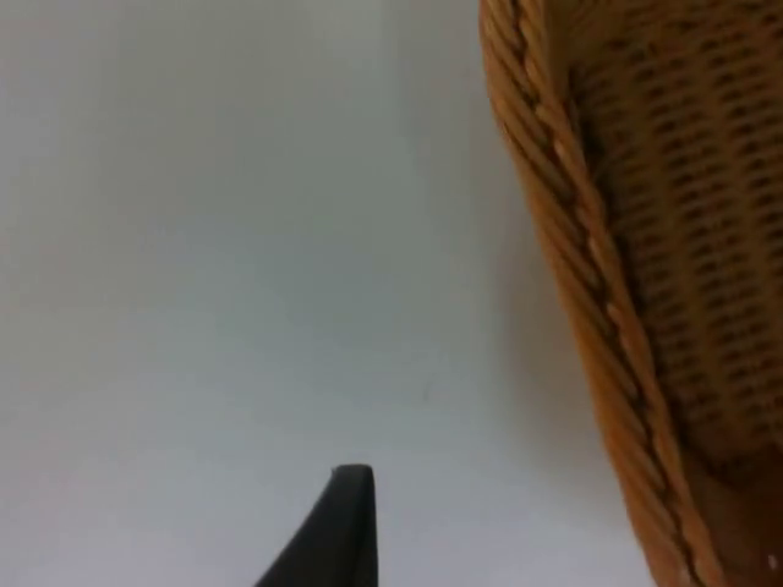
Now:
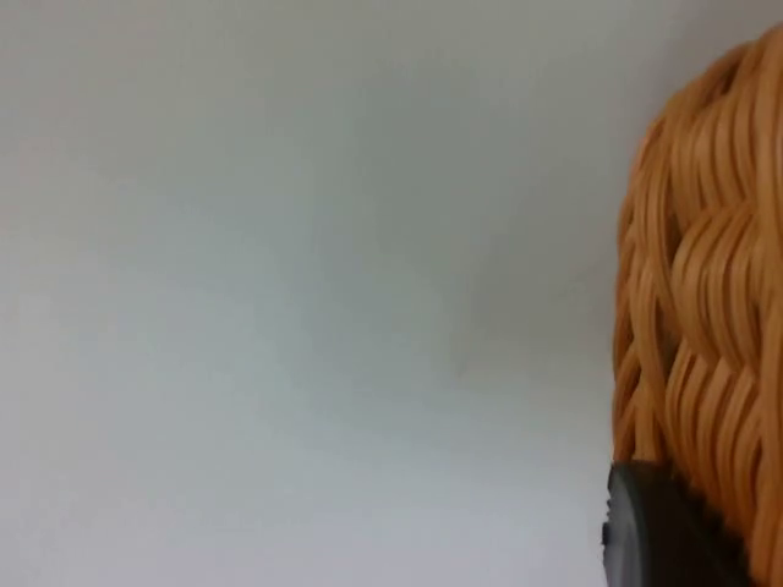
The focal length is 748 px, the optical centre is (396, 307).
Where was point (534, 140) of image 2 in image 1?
[473, 145]
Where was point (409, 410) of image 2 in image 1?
[390, 448]
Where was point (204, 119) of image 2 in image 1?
[134, 178]
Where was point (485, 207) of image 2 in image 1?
[434, 221]
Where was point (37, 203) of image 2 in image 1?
out of view
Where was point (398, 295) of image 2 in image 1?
[358, 326]
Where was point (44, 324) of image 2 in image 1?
[0, 408]
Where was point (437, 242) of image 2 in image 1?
[390, 265]
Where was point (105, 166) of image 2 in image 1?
[43, 240]
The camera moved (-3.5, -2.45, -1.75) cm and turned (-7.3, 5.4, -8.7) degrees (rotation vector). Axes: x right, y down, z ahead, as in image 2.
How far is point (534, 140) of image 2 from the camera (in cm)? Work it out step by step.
Same point in image 1: (473, 145)
Lens distortion: small
Corrected for the turn = (473, 145) rotated by (7.3, -5.4, 8.7) degrees = (436, 52)
Disparity in x = 436 − 534 = -98 px
Pixels from centre = 436 − 396 = 40 px
Depth = (focal length × move right − pixels from centre × move ahead) / disparity = (748 × (-3.5) − 40 × (-1.75)) / (-98) = (-2618 − (-70)) / (-98) = -2548 / (-98) = 26.0 cm
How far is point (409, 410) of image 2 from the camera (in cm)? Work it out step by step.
Same point in image 1: (390, 448)
Lens distortion: small
Corrected for the turn = (390, 448) rotated by (7.3, -5.4, 8.7) degrees = (306, 344)
Disparity in x = 306 − 409 = -103 px
Pixels from centre = 306 − 396 = -90 px
Depth = (focal length × move right − pixels from centre × move ahead) / disparity = (748 × (-3.5) − (-90) × (-1.75)) / (-103) = (-2618 − 157.5) / (-103) = -2775.5 / (-103) = 26.9 cm
